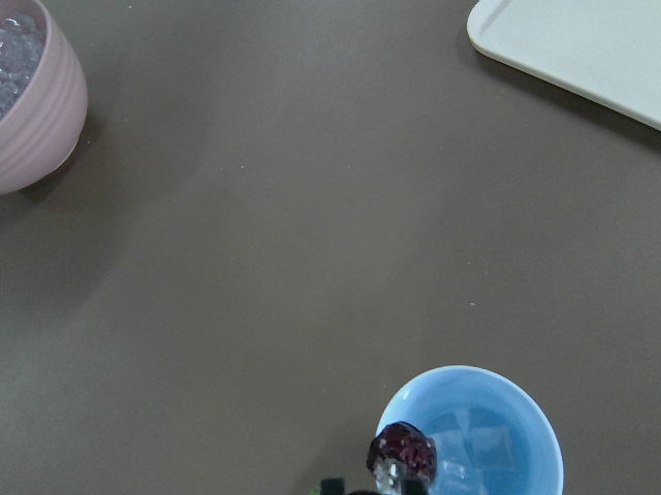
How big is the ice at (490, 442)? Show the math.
Real size ≈ 2.1 cm
Opposite edges: (489, 427), (494, 469)
Size in the image = √((494 - 489)² + (469 - 427)²) = 42 px
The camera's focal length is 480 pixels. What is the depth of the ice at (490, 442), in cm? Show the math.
Depth = focal length · real size / size in the image = 480 · 2.1 / 42 = 24.0 cm
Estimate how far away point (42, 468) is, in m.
0.35
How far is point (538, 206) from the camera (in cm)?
31.5
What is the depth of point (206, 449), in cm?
31.9
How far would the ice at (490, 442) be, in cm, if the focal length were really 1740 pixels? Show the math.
Depth = focal length · real size / size in the image = 1740 · 2.1 / 42 = 87.0 cm
